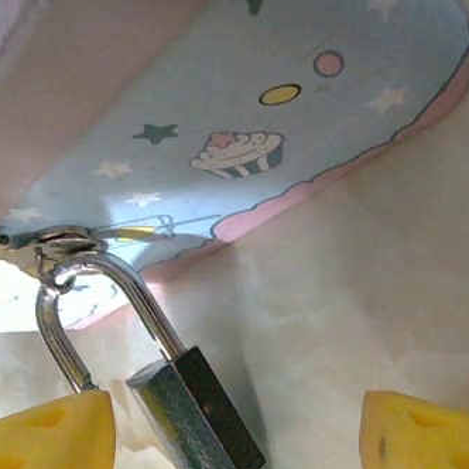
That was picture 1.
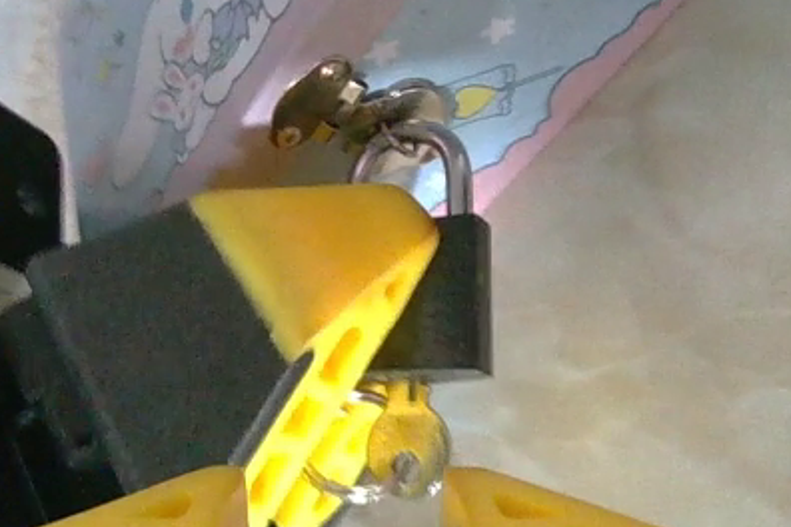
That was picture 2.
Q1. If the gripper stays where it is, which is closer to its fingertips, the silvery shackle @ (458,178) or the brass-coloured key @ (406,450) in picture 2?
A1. The brass-coloured key

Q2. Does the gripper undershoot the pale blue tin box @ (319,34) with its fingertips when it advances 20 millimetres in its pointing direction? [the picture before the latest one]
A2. Nope

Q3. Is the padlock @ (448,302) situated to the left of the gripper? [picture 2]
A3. Nope

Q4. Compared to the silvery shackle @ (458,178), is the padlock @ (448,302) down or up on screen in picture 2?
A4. Down

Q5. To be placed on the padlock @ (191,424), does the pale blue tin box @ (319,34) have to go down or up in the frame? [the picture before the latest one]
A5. Down

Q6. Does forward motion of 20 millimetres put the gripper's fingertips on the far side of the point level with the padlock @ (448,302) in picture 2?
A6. Nope

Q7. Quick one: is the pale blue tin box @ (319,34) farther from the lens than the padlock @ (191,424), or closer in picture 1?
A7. Closer

